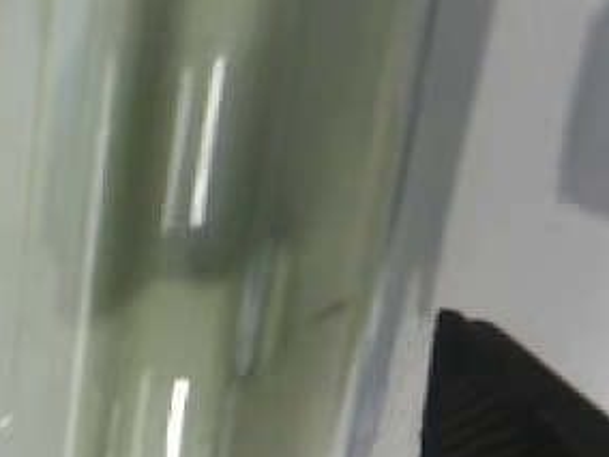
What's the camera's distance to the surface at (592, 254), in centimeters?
15.0 cm.

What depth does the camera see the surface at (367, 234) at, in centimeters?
13.9 cm.

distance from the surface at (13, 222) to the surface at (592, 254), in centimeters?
7.9 cm.

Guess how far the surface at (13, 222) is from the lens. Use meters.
0.139 m.

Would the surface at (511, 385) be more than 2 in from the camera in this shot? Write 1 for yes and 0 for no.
1

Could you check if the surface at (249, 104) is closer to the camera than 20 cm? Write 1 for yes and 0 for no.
1

